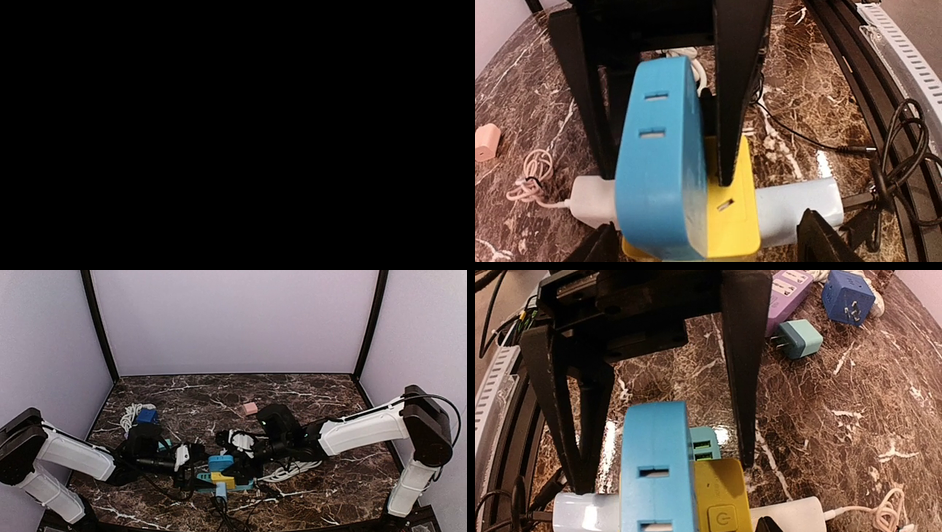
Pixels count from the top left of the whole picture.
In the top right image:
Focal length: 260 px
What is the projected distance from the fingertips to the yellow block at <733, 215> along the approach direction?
8 mm more.
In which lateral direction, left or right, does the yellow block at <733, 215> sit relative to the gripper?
It's right for the yellow block at <733, 215>.
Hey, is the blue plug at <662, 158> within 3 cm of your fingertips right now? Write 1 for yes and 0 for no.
0
